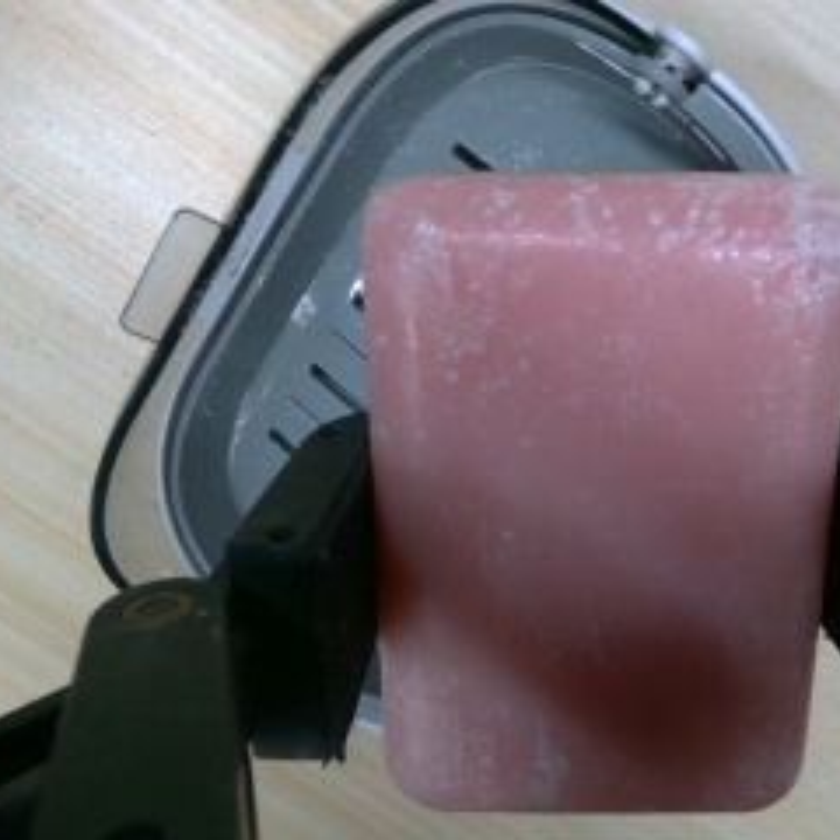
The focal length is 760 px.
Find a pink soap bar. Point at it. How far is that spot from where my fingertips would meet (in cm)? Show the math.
Where the fingertips would meet: at (587, 463), depth ≈ 11.2 cm
Pink soap bar: at (614, 309), depth ≈ 7.5 cm
Forward = object depth - fingertip depth = 7.5 - 11.2 = -3.7 cm
Right of the fingertips ≈ 0.0 cm
Down from the fingertips ≈ -1.7 cm
Total distance = √(forward² + right² + down²) = √((-3.7)² + 0.0² + (-1.7)²) = 4.1 cm
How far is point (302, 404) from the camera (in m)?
0.147
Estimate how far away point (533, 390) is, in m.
0.077
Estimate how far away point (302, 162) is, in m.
0.126
